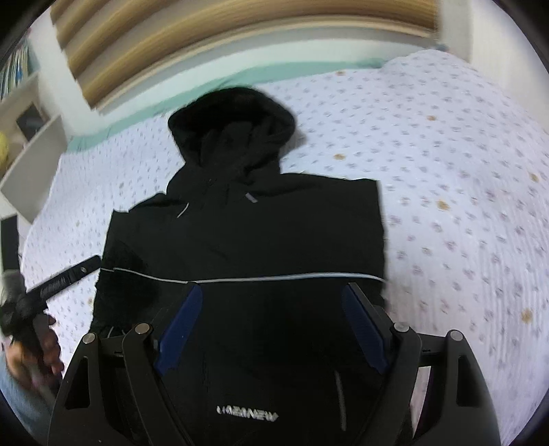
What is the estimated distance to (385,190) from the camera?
0.291 m

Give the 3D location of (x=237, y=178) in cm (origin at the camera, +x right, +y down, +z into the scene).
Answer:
(-6.4, -9.2, 35.5)

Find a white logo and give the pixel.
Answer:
[255, 414]

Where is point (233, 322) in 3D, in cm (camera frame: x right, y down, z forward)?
(-4.8, 10.7, 23.5)

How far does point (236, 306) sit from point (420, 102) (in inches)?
20.14

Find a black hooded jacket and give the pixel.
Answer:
(247, 233)

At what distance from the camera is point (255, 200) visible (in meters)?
0.327

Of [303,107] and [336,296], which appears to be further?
[303,107]

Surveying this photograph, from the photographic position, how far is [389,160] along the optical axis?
31.4cm

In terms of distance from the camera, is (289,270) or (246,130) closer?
(289,270)

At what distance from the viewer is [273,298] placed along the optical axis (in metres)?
0.240

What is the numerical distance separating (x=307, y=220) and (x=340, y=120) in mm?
259

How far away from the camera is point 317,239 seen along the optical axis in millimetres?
268

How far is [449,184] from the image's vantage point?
248 millimetres

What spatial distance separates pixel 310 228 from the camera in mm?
279

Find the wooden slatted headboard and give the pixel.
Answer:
[206,38]

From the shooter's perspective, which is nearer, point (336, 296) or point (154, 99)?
point (336, 296)

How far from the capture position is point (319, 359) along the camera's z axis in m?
0.190

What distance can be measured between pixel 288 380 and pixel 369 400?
8.9 centimetres

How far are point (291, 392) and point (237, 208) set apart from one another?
0.265 metres
